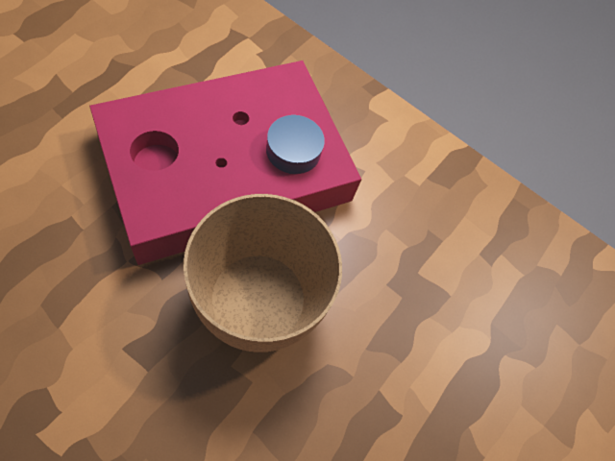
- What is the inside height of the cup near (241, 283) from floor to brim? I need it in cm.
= 7.0
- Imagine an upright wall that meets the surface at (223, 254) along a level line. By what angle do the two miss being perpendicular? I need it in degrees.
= 68
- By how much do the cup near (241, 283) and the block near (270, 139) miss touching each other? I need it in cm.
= 0.7
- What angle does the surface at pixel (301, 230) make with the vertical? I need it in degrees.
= 6
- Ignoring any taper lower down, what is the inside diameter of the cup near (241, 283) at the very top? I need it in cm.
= 9.5
